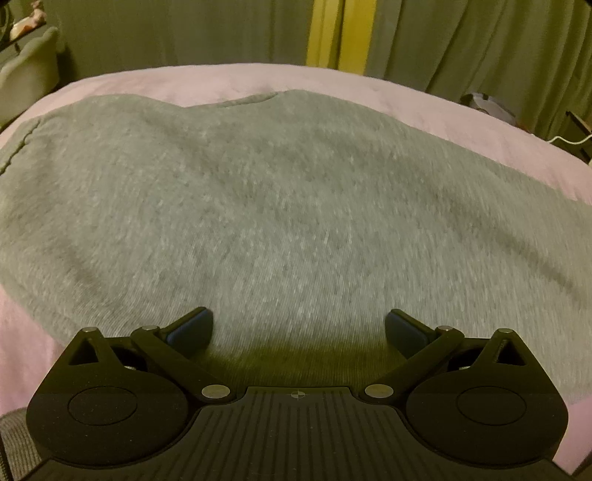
**camera to the spot at pixel (65, 267) distance pls
(in inches) A rough figure will do. Digits only.**
6

**Is the pink bed cover at (462, 122) less than 20 inches out from the lens?**
Yep.

**Guess how far the yellow strip at (328, 33) is from the lens. (in inches) A rough figure will do. Digits only.**
31

**How far from the camera would you say the spot at pixel (307, 9) is? (in inches) A rough figure will do. Digits only.**
28

**Which one's further back, the spot at pixel (236, 83) or the spot at pixel (140, 200)?**
spot at pixel (236, 83)

**What distance separates the spot at pixel (249, 34) from the camera? (in inches) A rough figure will do. Digits only.**
32

